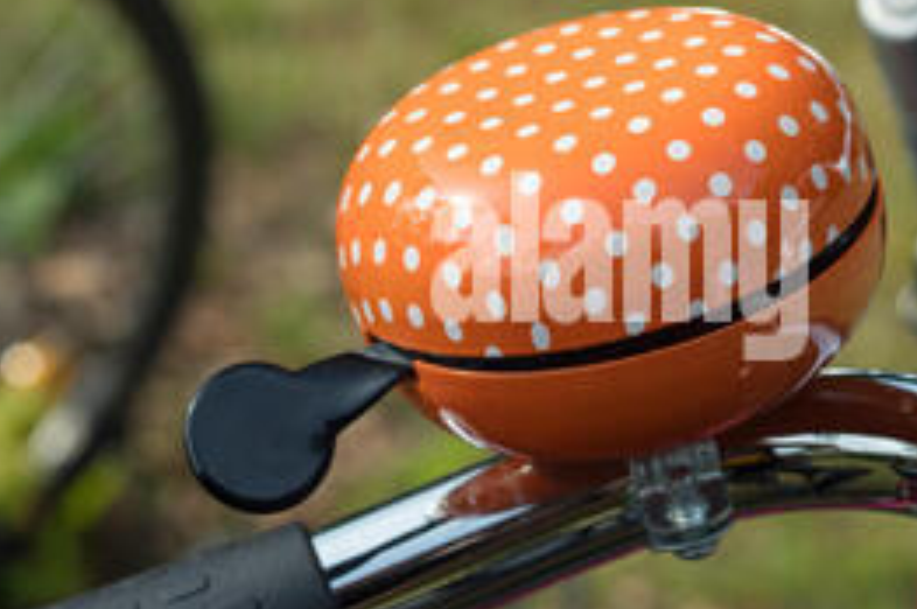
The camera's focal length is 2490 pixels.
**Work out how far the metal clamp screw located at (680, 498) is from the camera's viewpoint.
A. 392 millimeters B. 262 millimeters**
A

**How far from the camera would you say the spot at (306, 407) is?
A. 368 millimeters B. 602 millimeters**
A

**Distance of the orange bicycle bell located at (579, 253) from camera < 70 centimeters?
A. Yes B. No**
A

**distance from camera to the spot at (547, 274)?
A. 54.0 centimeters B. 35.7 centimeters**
B

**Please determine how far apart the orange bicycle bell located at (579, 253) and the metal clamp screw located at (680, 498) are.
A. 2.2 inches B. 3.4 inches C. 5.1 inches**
A

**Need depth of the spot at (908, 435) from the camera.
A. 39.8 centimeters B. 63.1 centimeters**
A

